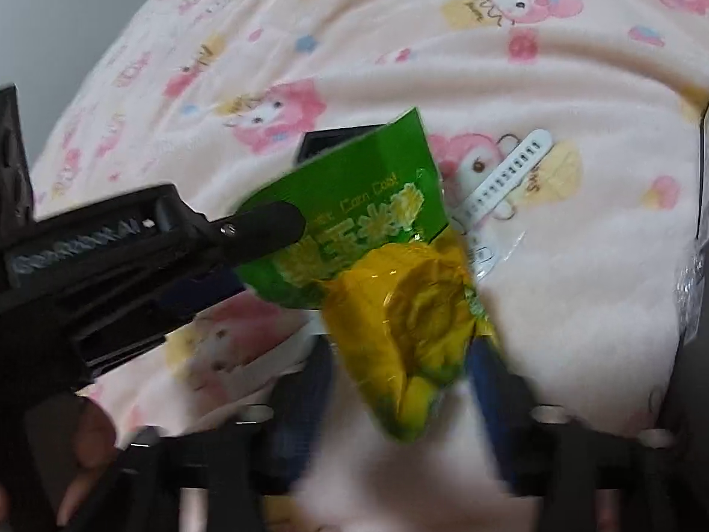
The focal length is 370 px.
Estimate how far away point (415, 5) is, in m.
0.258
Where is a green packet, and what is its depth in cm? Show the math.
Position in the image: (373, 192)
Edges: (240, 277), (434, 163)
Size in pixels = √((434 - 240)² + (277 - 163)²) = 225 px
True size ≈ 9.7 cm
Distance = focal length · true size / size in pixels = 370 · 9.7 / 225 = 16.0 cm
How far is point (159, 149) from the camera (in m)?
0.280
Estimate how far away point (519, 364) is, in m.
0.148
